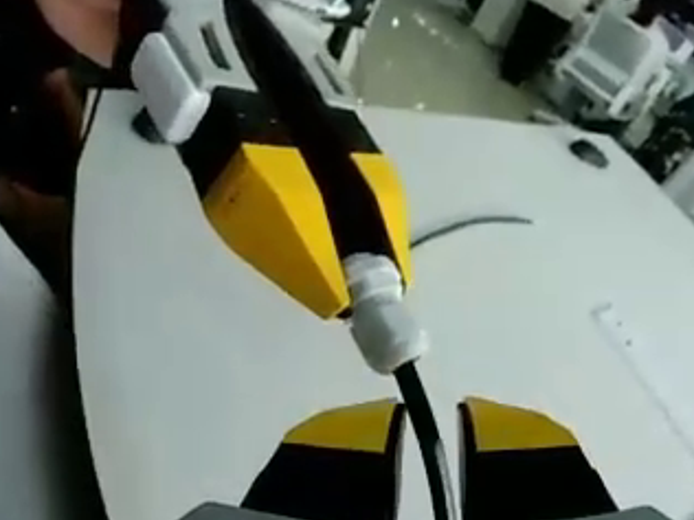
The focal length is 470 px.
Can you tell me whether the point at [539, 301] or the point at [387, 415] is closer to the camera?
point at [387, 415]

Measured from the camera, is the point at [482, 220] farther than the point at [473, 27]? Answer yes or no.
no

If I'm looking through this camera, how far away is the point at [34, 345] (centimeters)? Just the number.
31.7

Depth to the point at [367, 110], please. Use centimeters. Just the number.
71.0

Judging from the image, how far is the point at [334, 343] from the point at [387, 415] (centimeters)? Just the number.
31.2

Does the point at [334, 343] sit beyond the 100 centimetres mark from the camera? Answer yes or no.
no

